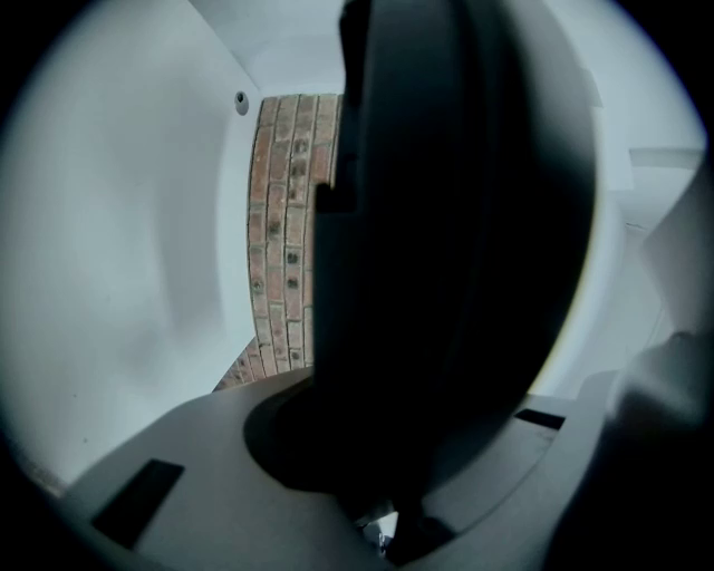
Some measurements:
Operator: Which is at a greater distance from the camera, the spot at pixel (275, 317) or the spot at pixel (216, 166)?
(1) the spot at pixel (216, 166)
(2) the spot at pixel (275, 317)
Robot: 2
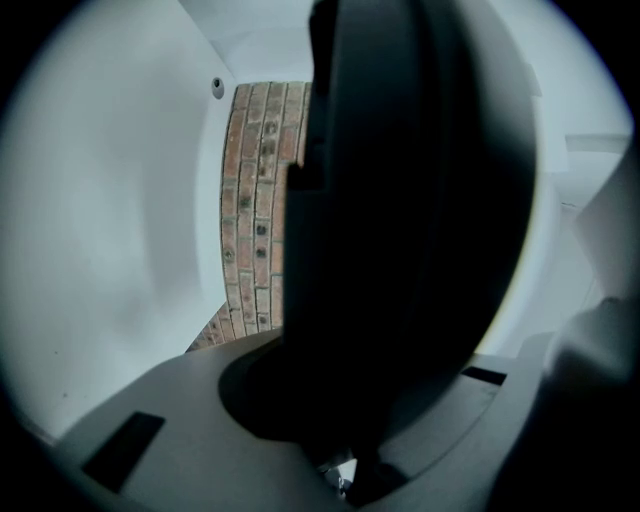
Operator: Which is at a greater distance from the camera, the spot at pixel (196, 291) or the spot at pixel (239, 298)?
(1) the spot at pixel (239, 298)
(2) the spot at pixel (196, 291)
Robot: 1
